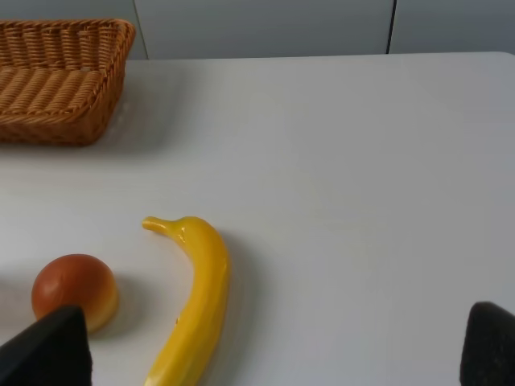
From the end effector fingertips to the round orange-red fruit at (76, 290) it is 30 centimetres.
